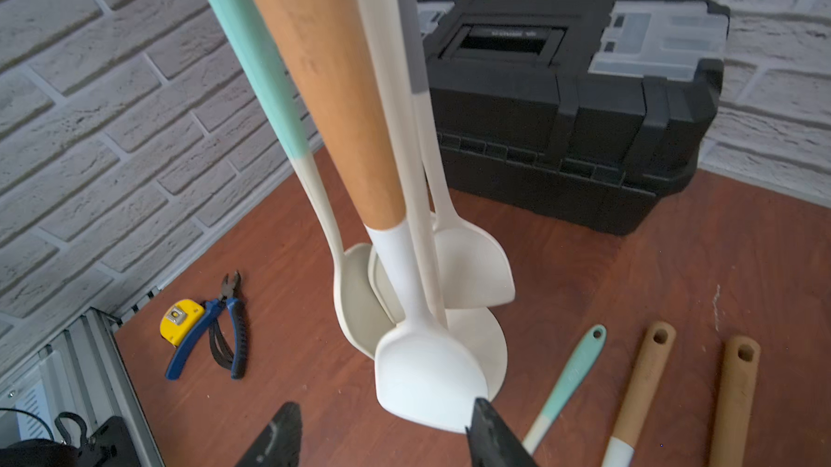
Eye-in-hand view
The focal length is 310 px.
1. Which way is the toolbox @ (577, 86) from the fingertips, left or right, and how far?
right by 7.0 inches
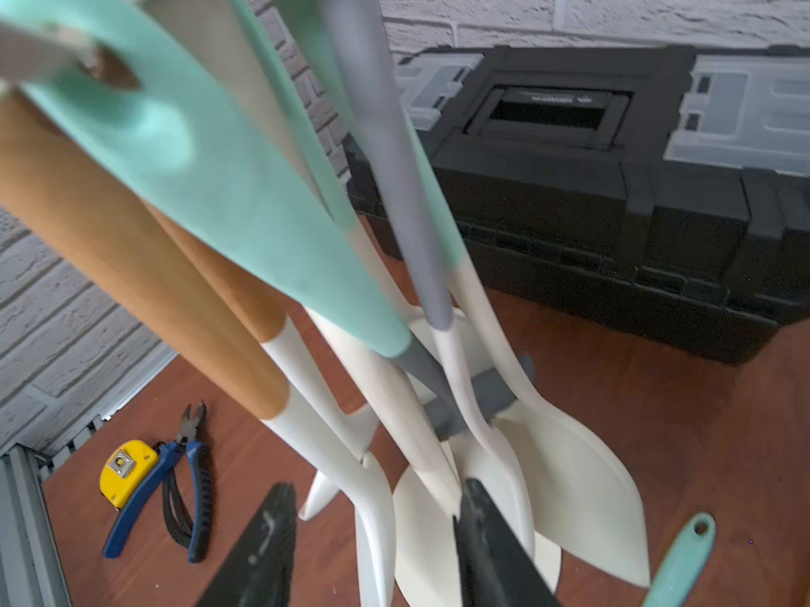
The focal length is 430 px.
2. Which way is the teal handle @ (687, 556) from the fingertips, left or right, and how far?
right by 8.6 inches
